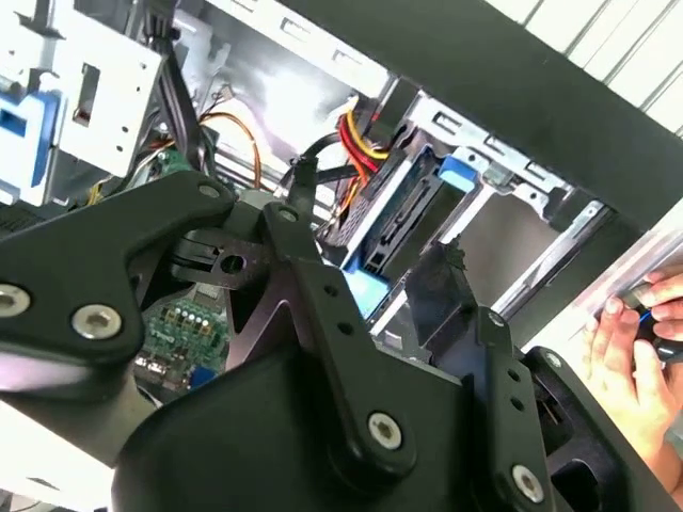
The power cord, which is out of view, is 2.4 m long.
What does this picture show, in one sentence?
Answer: It shows a black gripper reaching over the inside of an open computer case, with a person's hands off to the right.
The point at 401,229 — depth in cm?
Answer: about 21.6 centimeters
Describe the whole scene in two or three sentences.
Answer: A black robotic gripper is held over an open metal computer case. Inside the case are a green circuit board, coloured wires and metal brackets with blue plastic parts. A person's hands are visible at the right edge.
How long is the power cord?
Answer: The power cord is 2.4 m long.
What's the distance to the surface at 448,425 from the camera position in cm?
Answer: about 7.9 centimeters
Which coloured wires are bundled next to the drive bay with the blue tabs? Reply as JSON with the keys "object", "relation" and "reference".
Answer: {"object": "red, yellow and orange wires", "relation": "next to", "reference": "drive bay with blue tabs"}
